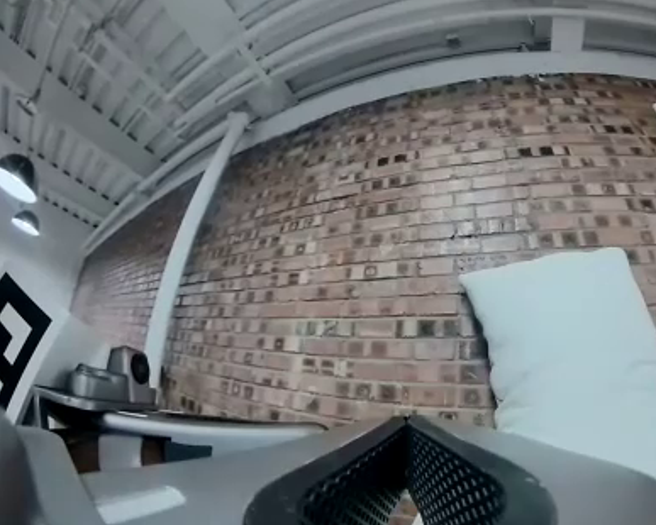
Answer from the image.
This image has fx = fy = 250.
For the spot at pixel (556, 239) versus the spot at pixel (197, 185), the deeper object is the spot at pixel (197, 185).
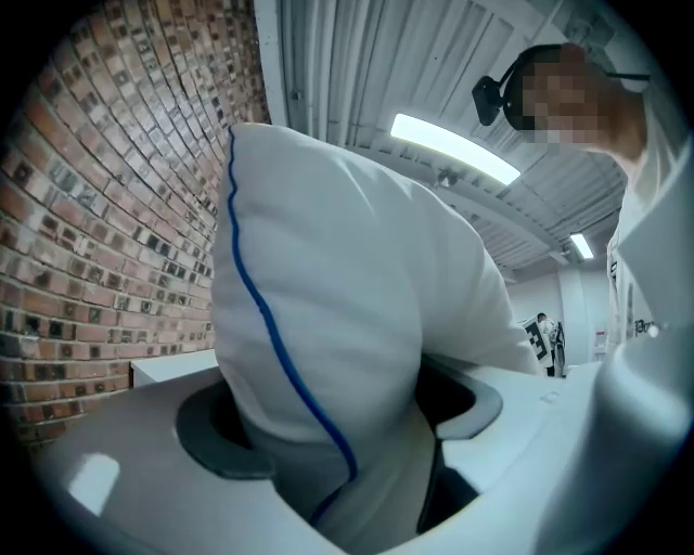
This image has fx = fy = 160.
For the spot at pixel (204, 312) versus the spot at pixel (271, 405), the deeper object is the spot at pixel (204, 312).
